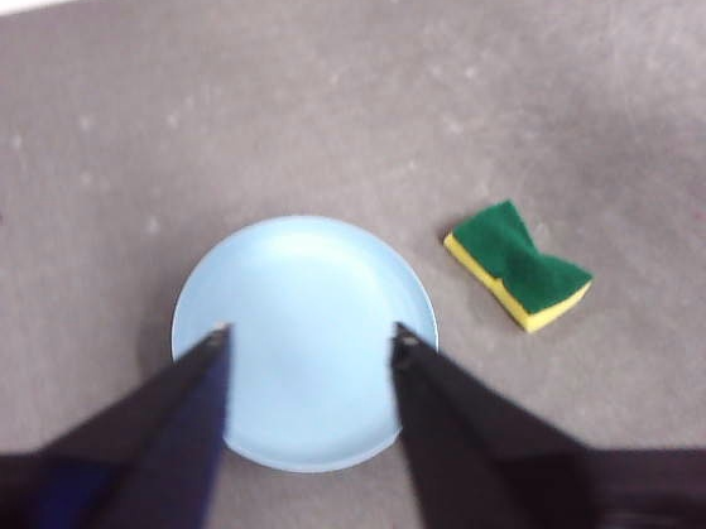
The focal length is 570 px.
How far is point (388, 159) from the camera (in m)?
0.57
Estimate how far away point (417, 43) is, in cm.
67.8
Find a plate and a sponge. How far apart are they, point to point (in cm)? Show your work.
Plate: at (305, 289), depth ≈ 47.7 cm
Sponge: at (517, 265), depth ≈ 47.3 cm
Gap across the image ≈ 17.6 cm
Depth gap = 47.7 - 47.3 = 0.4 cm
Distance = √(gap across the image² + depth gap²) = √(17.6² + 0.4²) = 17.6 cm
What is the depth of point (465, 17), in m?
0.71
